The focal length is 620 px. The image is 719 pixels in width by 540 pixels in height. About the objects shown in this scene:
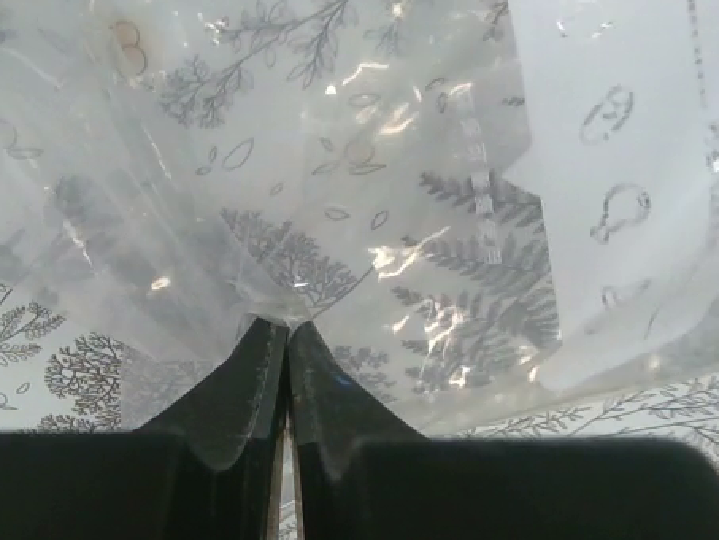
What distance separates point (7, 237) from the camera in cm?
16.9

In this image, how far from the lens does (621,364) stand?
21.6cm

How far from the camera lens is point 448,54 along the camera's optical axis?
0.506 ft

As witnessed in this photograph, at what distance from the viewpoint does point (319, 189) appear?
170mm

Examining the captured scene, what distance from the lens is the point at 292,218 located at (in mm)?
174

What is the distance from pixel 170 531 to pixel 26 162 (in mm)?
156

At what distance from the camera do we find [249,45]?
0.484 ft

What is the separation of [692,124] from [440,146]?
6.6cm

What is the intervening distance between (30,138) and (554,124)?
0.451 ft

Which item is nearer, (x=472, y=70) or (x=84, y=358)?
(x=472, y=70)

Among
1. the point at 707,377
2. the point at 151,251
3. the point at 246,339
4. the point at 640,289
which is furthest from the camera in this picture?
the point at 707,377

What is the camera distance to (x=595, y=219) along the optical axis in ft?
0.604

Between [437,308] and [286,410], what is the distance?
0.114 meters

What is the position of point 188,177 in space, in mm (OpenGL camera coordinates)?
(-46, 25, -164)

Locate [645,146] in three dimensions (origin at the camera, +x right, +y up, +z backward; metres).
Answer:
(0.076, 0.033, -0.173)

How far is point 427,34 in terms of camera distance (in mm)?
151

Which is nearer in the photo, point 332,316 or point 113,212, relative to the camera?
point 113,212

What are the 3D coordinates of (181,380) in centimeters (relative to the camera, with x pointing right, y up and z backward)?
(-5.9, -3.7, -20.3)

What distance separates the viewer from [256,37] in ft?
0.482

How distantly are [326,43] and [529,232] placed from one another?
0.261 ft

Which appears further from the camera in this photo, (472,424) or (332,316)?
(472,424)

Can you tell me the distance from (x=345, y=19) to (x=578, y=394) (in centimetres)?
14.9

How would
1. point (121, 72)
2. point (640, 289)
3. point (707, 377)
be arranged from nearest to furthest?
point (121, 72)
point (640, 289)
point (707, 377)
